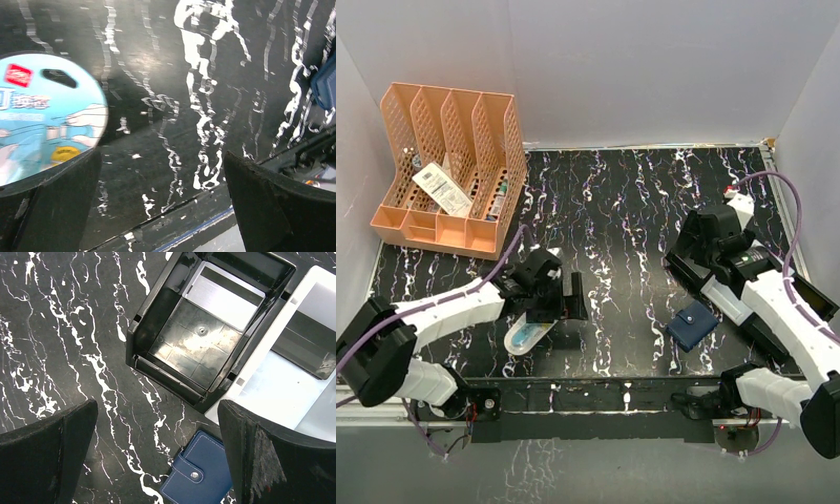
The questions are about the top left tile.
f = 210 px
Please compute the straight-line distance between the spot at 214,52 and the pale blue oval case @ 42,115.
142 millimetres
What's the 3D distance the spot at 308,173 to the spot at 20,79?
459 millimetres
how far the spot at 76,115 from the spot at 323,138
406 millimetres
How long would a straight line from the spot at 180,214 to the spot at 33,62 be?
235 millimetres
